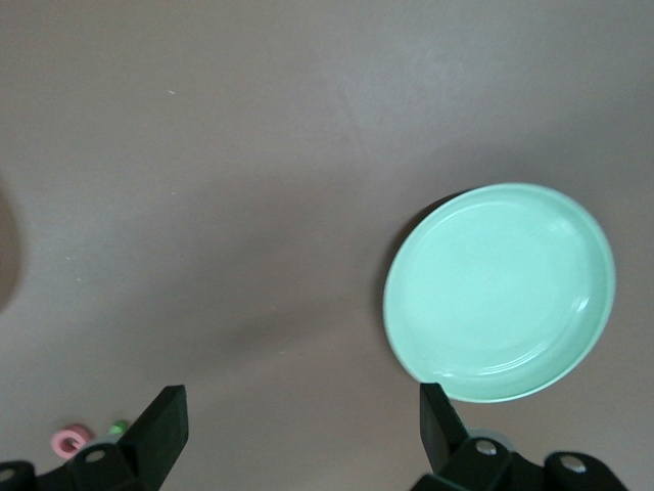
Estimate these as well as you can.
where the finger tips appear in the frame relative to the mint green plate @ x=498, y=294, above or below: below
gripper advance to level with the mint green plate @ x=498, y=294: 20 cm
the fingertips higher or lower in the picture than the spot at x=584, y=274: lower
